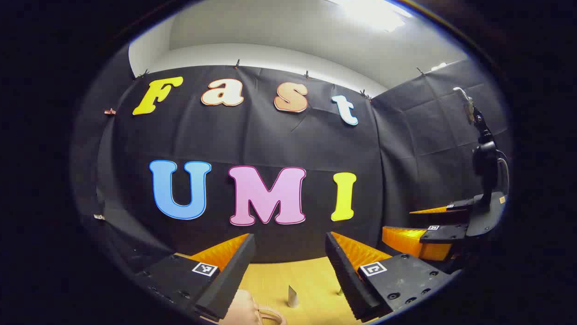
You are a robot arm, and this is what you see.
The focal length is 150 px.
Input: What's the distance from my viewpoint to point (368, 215)? I need it in centimetres. Number only.
Output: 79.2
Input: depth of point (208, 122)
I need it in centimetres. Number only.
Output: 62.8
Input: Work out how far point (358, 121) is from the camera's viewpoint. I need it in centimetres. Number only.
Output: 91.8
Input: Give an estimate of the distance between point (208, 122) and point (239, 250). I need it in centimetres. Number only.
Output: 70.6
Input: Find the depth of point (239, 250). I need it in centimetres. Number only.
Output: 9.9
Input: Between point (204, 257) and point (216, 190), which is nearer the lens?
Output: point (204, 257)
Input: How far is point (271, 152) from me, looking through this camera? I need it in centimetres. Number only.
Output: 68.9
Input: distance point (271, 152) and point (368, 215)
I need it in centimetres. Number only.
Output: 74.1
